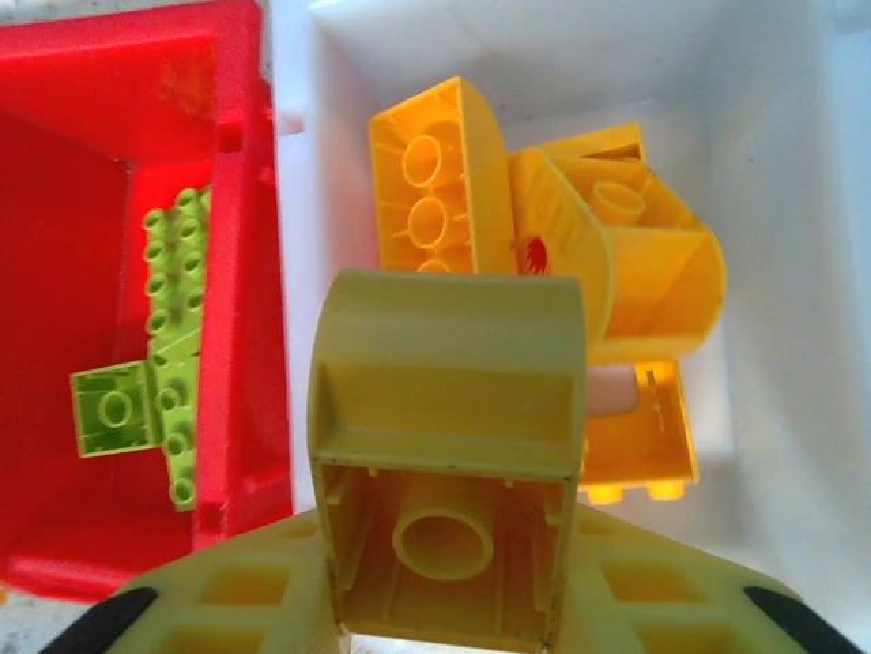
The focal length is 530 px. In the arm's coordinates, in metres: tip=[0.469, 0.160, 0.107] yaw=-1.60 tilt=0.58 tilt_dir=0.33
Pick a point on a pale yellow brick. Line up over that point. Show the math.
Pale yellow brick: at (449, 368)
Where the gripper would land: (445, 530)
Offset right in the picture: about 0.008 m
Offset up in the picture: about 0.028 m
Picture right, in the arm's axes = (cos(yaw), sin(yaw)) = (cos(-1.60), sin(-1.60)) = (-0.029, -1.000)
Picture up, in the arm's axes = (-sin(yaw), cos(yaw)) = (1.000, -0.029)
Move = offset right * picture right + offset up * picture up = 0.008 * (-0.029, -1.000) + 0.028 * (1.000, -0.029) = (0.028, -0.009) m
Goal = tip + move = (0.469, 0.160) + (0.028, -0.009) = (0.497, 0.151) m
Distance to move = sqrt(0.028^2 + (-0.009)^2) = 0.029 m
Already lined up (within 0.02 m)? 0.029 >= 0.02, so no
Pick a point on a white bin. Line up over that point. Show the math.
White bin: at (803, 273)
Where the gripper would land: (445, 530)
Offset right in the picture: about 0.069 m
Offset up in the picture: about 0.047 m
Picture right, in the arm's axes = (cos(yaw), sin(yaw)) = (cos(-1.60), sin(-1.60)) = (-0.029, -1.000)
Picture up, in the arm's axes = (-sin(yaw), cos(yaw)) = (1.000, -0.029)
Move = offset right * picture right + offset up * picture up = 0.069 * (-0.029, -1.000) + 0.047 * (1.000, -0.029) = (0.045, -0.070) m
Goal = tip + move = (0.469, 0.160) + (0.045, -0.070) = (0.514, 0.090) m
Distance to move = sqrt(0.045^2 + (-0.070)^2) = 0.083 m
Already lined up (within 0.02 m)? 0.083 >= 0.02, so no
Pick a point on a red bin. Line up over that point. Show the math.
Red bin: at (82, 205)
Where the gripper would land: (445, 530)
Offset right in the picture: about -0.158 m
Offset up in the picture: about 0.094 m
Picture right, in the arm's axes = (cos(yaw), sin(yaw)) = (cos(-1.60), sin(-1.60)) = (-0.029, -1.000)
Picture up, in the arm's axes = (-sin(yaw), cos(yaw)) = (1.000, -0.029)
Move = offset right * picture right + offset up * picture up = -0.158 * (-0.029, -1.000) + 0.094 * (1.000, -0.029) = (0.099, 0.155) m
Goal = tip + move = (0.469, 0.160) + (0.099, 0.155) = (0.568, 0.315) m
Distance to move = sqrt(0.099^2 + 0.155^2) = 0.184 m
Already lined up (within 0.02 m)? 0.184 >= 0.02, so no
